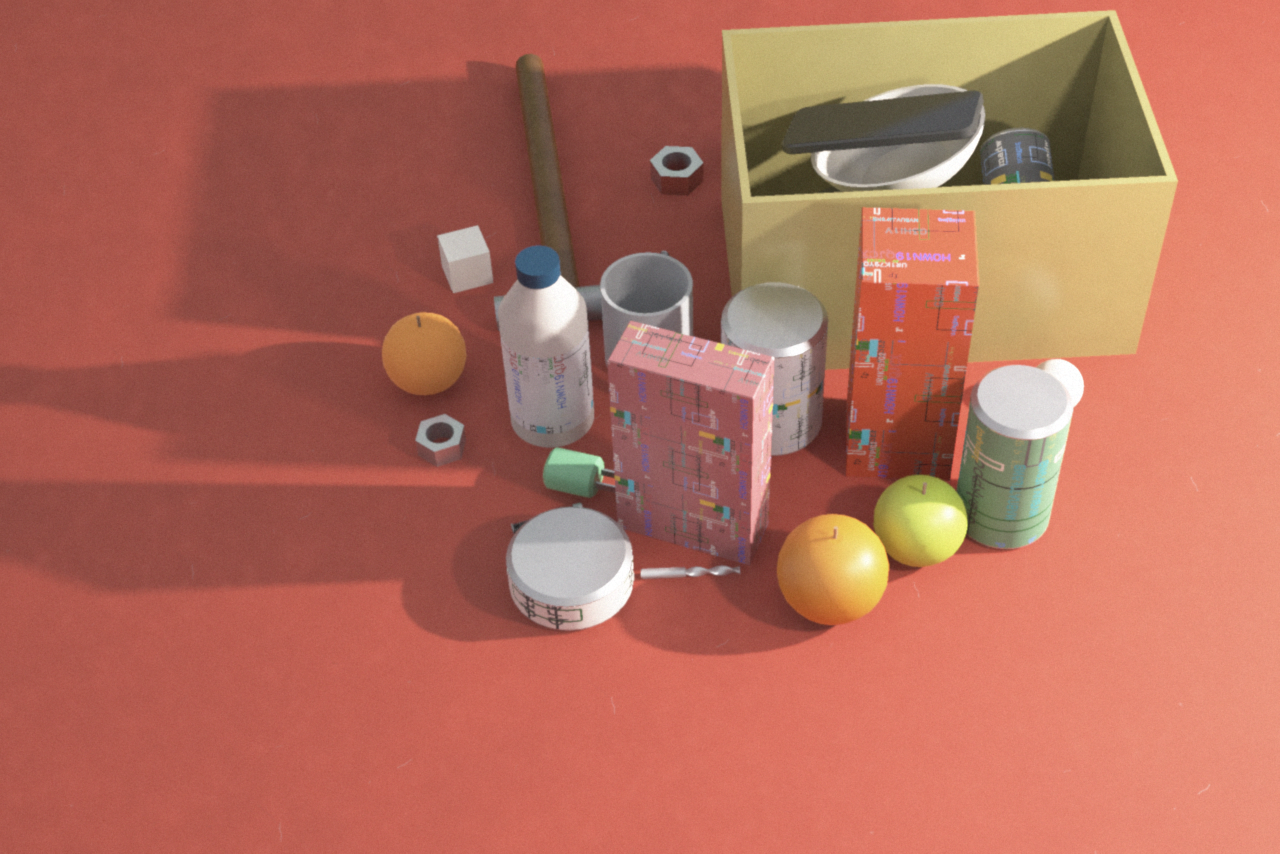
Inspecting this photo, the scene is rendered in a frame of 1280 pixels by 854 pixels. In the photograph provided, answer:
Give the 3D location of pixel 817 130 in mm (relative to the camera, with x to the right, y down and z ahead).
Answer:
(131, -220, 1351)

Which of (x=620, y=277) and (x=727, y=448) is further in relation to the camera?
(x=620, y=277)

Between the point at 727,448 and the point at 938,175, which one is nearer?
the point at 727,448

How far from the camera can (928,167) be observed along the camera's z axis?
136.8 cm

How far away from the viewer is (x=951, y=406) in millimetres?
1246

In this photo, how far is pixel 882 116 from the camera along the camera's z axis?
1.35 m

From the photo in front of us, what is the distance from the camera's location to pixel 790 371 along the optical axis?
1256 mm

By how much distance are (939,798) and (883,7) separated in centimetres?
83.3

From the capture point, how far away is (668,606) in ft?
4.06

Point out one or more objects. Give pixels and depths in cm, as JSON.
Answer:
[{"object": "nut", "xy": [437, 431], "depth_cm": 134.1}, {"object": "can", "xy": [795, 350], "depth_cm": 124.5}]

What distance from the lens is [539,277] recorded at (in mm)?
1232

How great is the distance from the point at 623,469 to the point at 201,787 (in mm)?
342

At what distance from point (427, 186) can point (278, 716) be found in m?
0.53

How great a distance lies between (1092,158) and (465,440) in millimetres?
550

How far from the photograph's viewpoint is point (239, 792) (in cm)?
115.0

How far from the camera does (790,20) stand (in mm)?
1680

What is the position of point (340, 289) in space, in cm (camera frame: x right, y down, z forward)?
(-23.9, -11.0, 145.7)

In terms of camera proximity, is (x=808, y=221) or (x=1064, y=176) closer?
(x=808, y=221)
